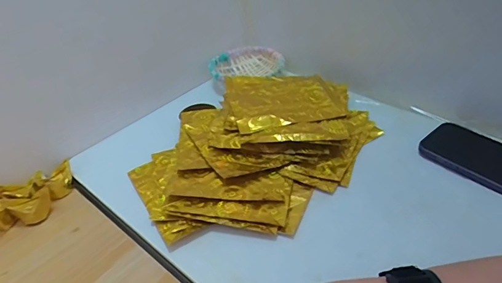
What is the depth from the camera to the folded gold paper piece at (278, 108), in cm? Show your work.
Edges: (229, 107), (347, 106)
Actual size parallel to the image plane ~ 16.8 cm
Size in pixels = sqrt((347 - 229)**2 + (107 - 106)**2) = 118 px
Focal length ~ 380 px
Distance = focal length * actual size / size in pixels = 380 * 16.8 / 118 = 54.1 cm
